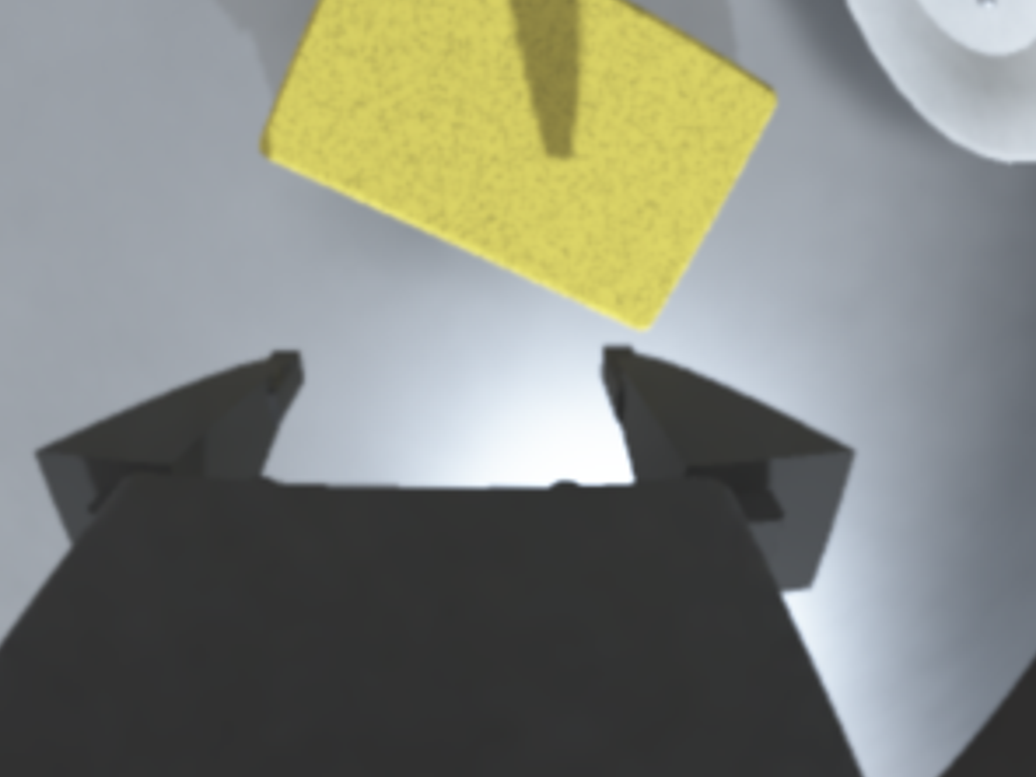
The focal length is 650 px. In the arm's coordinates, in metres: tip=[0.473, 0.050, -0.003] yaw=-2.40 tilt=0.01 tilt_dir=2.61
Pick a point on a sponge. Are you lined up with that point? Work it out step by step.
Sponge: at (512, 110)
Spot straight below the gripper: (460, 282)
Offset right in the picture ≈ 0.014 m
Offset up in the picture ≈ 0.048 m
Picture right, in the arm's axes = (cos(yaw), sin(yaw)) = (cos(-2.40), sin(-2.40)) = (-0.737, -0.675)
Picture up, in the arm's axes = (-sin(yaw), cos(yaw)) = (0.675, -0.737)
Move = offset right × picture right + offset up × picture up = 0.014 × (-0.737, -0.675) + 0.048 × (0.675, -0.737) = (0.022, -0.045) m
Target = tip + move = (0.473, 0.050) + (0.022, -0.045) = (0.495, 0.005) m
Length of the move = √(0.022² + (-0.045)²) = 0.050 m
Lined up (within 0.02 m)? 0.050 ≥ 0.02, so no
